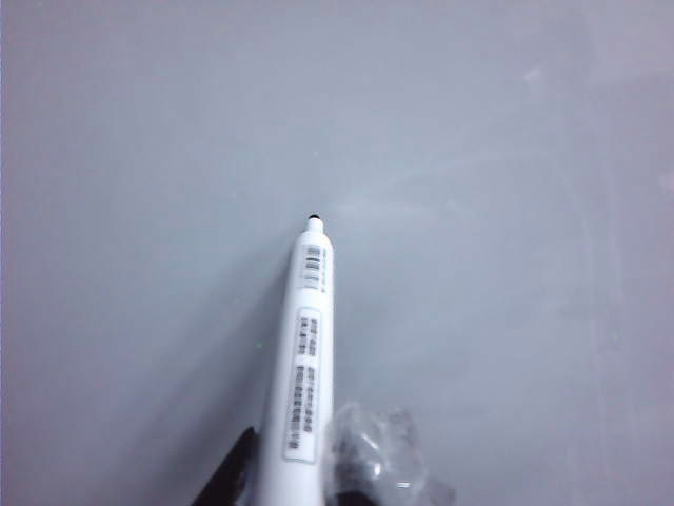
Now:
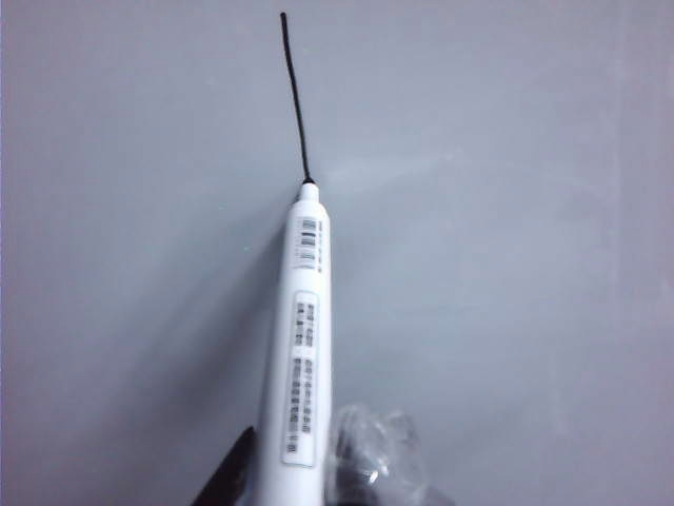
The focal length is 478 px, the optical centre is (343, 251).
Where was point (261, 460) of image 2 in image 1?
on the gripper
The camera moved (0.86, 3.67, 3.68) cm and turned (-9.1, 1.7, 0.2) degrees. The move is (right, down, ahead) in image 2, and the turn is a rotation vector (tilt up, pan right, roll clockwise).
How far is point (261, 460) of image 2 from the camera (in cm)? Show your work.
Same point in image 1: it moves with the camera, so can't triangulate
Estimated depth ≈ 8.6 cm
